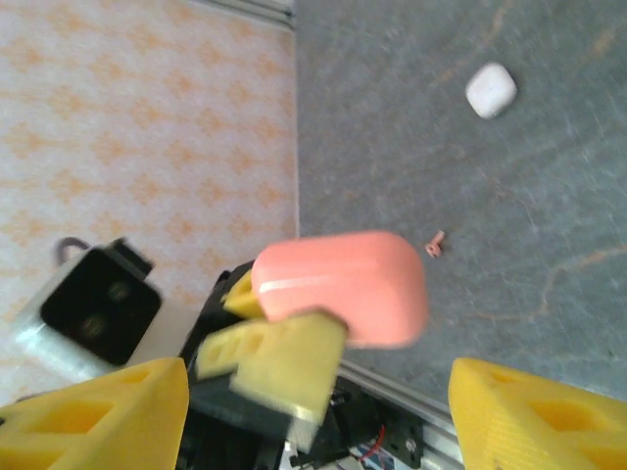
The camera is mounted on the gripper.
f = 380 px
My fingers vs the small pink earbud: how far apart, left to right? -> 5.7 in right.
Specify the displacement of the fingertips to the white case at column 490, row 90, resolved along the gripper's left-right, up-down and forward-back axes. -> 6.8 in right, 1.3 in up, 13.3 in forward.
What forward advance puts the fingertips level with the small pink earbud? -> 13.5 in.
What vertical jog, in the end effector's frame, puts the fingertips in line with the pink case at column 343, row 284? -> 0.2 in up.
